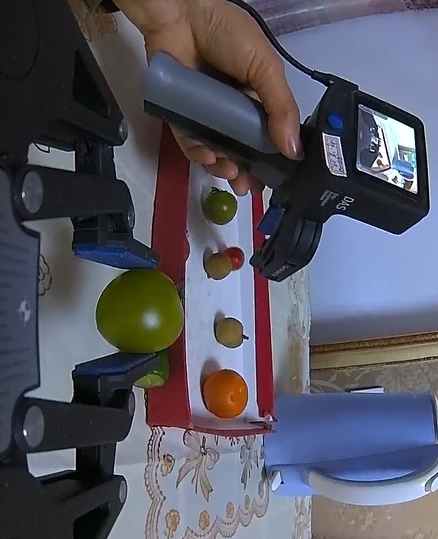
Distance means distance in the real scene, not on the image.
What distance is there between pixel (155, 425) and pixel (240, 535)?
Close to 21.0cm.

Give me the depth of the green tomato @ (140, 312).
Looks like 12.6cm.

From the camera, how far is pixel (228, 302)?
Pixel (228, 302) sits about 44.0cm away.

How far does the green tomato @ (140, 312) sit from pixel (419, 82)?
Roughly 143.9cm in a straight line.

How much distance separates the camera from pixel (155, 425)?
The depth is 26.6cm.

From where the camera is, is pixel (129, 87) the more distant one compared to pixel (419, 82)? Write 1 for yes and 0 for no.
0

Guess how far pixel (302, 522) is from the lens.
Depth: 58.9cm.

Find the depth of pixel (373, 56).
I'd estimate 125.2cm.

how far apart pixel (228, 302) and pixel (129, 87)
I get 24.8cm.

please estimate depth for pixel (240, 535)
Roughly 36.2cm.

